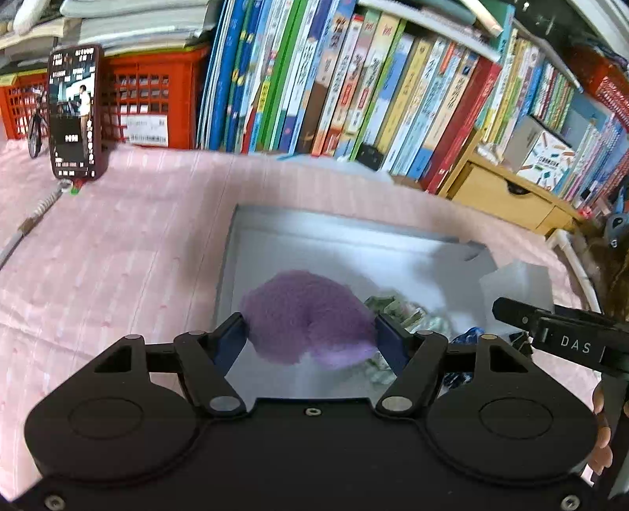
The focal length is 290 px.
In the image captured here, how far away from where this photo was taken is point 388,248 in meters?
0.310

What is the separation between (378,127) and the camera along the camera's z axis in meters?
0.401

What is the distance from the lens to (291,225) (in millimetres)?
282

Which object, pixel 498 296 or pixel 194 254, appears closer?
pixel 498 296

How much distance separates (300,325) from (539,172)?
1.663 ft

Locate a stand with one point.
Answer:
(75,114)

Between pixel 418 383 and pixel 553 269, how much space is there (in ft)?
1.769

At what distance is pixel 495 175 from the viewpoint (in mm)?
389

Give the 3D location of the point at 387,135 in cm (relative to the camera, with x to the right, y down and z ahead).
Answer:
(11.4, -16.8, 41.1)

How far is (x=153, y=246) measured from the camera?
0.800ft

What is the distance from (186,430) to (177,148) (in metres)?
0.363

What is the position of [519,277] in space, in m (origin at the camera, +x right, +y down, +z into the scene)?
(0.167, 0.024, 0.194)

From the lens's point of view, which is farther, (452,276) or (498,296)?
(452,276)

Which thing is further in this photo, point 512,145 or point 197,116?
point 512,145

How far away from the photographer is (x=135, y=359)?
74 millimetres

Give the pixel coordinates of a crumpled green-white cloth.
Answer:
(397, 311)

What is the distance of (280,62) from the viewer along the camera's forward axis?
29.9cm

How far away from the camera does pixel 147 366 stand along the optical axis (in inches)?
2.85

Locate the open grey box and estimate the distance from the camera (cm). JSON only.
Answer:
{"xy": [346, 224], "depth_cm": 29.1}

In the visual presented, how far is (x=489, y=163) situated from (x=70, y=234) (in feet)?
1.818
